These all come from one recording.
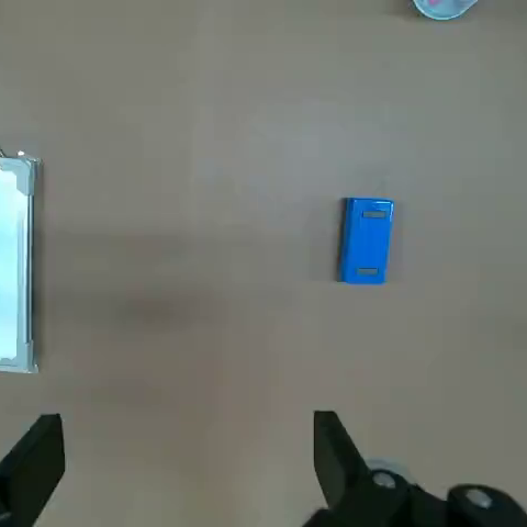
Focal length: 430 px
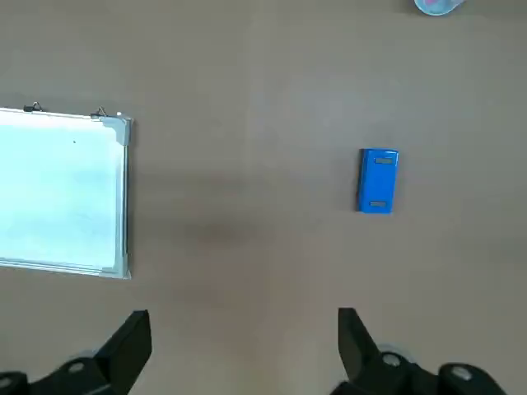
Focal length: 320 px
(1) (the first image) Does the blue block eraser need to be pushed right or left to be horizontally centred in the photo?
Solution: left
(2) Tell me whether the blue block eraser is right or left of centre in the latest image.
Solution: right
